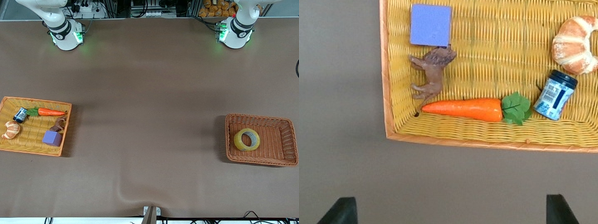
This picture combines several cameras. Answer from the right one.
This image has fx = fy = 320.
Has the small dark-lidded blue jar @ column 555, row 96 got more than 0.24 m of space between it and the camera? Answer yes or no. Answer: yes
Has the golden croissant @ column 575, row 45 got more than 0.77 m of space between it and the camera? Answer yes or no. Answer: no
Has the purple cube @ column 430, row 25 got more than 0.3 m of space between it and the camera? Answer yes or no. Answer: yes
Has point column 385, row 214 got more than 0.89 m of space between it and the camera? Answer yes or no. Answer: no
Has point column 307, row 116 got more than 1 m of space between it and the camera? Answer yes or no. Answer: no
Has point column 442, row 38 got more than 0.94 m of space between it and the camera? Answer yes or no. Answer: no
